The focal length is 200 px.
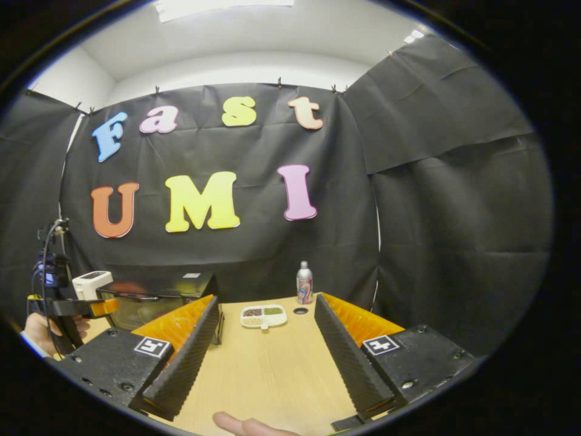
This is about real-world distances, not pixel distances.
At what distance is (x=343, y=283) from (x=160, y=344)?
38.97 inches

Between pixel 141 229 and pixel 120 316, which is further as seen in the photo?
pixel 141 229

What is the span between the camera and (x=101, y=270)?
1.911 ft

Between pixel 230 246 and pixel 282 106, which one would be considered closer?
pixel 230 246

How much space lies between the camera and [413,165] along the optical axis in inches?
28.11

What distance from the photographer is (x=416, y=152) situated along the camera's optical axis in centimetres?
68.5

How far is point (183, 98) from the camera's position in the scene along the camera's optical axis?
82.0cm

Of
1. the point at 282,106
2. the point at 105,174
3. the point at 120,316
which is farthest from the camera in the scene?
the point at 282,106

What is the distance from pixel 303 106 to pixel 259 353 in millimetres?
1310

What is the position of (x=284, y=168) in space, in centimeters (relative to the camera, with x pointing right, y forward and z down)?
(-2.3, 91.6, -27.4)

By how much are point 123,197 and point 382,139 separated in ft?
4.432

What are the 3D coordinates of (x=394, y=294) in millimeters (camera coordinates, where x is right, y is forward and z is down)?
(551, 829, 435)

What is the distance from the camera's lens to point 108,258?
0.621m

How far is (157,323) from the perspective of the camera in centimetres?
7.9

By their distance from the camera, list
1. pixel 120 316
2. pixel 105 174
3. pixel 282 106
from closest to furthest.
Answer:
pixel 120 316 → pixel 105 174 → pixel 282 106

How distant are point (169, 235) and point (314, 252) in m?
0.682

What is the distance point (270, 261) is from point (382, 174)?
0.745m

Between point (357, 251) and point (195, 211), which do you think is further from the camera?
point (357, 251)

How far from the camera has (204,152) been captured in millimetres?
832

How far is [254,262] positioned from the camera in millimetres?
839

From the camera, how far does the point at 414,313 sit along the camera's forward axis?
2.217 ft

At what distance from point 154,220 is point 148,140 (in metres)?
0.501

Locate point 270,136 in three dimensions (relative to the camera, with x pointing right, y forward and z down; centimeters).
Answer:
(-8.9, 92.2, -47.7)
